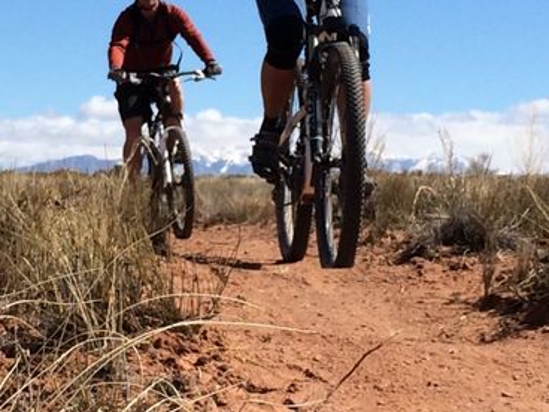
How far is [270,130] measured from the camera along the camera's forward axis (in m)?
6.10

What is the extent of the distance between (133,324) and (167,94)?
4623 millimetres

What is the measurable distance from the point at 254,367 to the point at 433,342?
5.24ft

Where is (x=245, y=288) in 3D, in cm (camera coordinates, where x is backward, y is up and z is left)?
(-664, -52, 19)

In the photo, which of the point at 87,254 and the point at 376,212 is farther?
the point at 376,212

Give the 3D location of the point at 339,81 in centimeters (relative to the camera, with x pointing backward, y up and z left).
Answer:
(-526, 62, -32)

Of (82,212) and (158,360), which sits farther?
(82,212)

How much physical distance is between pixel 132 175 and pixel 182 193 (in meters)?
0.80

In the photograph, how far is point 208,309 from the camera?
468 cm

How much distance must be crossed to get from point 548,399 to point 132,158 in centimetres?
378

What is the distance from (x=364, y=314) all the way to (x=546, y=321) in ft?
3.63

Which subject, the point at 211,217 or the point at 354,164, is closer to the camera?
the point at 354,164

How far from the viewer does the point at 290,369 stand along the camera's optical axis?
4.53m

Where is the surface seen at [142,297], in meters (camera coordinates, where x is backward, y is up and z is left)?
(-4.61, -0.40, 0.58)

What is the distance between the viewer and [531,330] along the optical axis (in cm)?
635

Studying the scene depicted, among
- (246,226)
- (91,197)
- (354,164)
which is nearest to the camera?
(354,164)

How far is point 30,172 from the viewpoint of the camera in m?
10.2

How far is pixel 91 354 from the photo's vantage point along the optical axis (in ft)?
12.7

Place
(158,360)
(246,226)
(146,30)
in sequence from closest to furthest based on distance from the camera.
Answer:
(158,360) → (146,30) → (246,226)

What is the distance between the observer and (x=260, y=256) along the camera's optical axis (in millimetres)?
8817

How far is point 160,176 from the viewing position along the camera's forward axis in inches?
331

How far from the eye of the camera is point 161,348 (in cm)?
429

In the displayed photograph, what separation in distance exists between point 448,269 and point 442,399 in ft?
12.2
